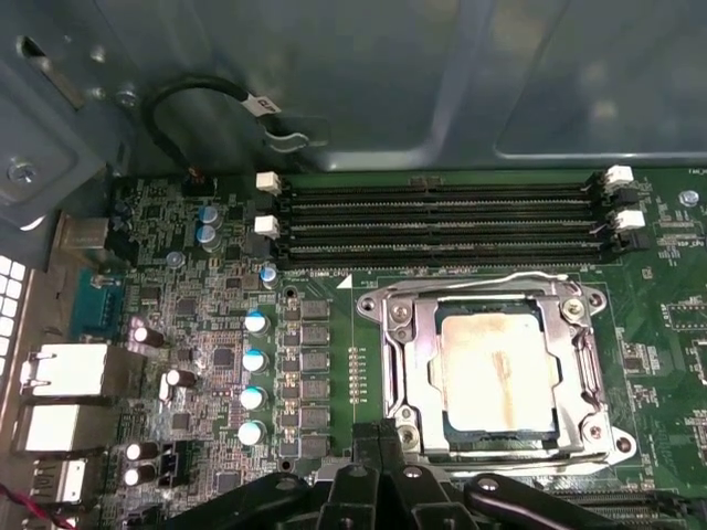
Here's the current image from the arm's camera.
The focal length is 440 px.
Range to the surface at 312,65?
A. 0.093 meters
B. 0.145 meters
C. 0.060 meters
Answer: B
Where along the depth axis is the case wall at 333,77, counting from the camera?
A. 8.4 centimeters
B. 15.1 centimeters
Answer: B
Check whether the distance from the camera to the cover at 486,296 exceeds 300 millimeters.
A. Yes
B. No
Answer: B
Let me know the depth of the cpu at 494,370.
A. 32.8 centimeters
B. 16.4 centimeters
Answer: B
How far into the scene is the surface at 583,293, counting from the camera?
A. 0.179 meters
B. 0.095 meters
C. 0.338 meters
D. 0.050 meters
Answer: A
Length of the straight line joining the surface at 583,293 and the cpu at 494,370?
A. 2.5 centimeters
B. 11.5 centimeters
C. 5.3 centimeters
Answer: C
